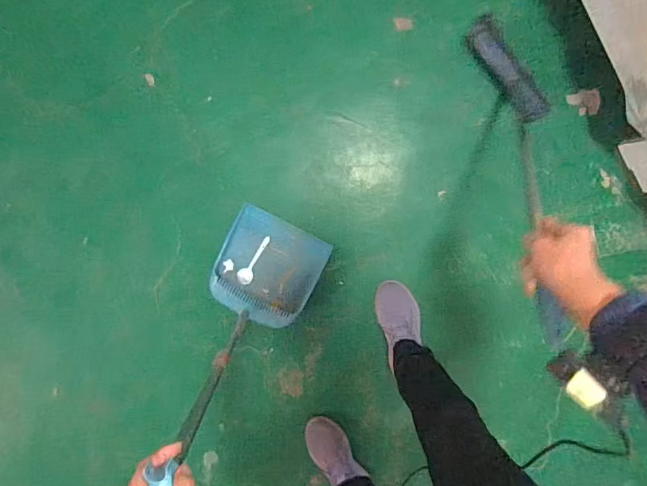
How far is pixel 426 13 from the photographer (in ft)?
3.38

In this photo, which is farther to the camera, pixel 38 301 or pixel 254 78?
pixel 38 301

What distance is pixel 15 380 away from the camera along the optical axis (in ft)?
4.00

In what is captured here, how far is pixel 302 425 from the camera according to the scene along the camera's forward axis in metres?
1.14

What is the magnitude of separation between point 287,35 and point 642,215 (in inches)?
35.92

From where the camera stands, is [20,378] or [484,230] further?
[20,378]

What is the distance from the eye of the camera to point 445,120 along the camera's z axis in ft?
3.41

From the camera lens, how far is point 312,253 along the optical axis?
1.09 metres

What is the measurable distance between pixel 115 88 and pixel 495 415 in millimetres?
1192

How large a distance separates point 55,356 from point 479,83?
1230 millimetres

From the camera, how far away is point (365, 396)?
1133mm

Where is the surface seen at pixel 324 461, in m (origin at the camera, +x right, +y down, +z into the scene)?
(0.002, 0.520, 1.089)

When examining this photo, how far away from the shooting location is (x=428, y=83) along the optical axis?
1042 millimetres

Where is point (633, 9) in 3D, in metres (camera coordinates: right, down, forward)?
(0.503, -0.378, 0.743)

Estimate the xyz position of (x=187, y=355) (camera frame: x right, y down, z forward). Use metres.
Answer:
(-0.336, 0.276, 1.130)

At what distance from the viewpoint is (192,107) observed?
1081mm

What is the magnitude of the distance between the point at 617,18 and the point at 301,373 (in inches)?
38.22

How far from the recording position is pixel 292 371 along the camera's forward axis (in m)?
1.13

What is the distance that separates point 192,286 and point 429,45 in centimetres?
78.5

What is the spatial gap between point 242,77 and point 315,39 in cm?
18.7

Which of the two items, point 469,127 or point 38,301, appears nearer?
point 469,127
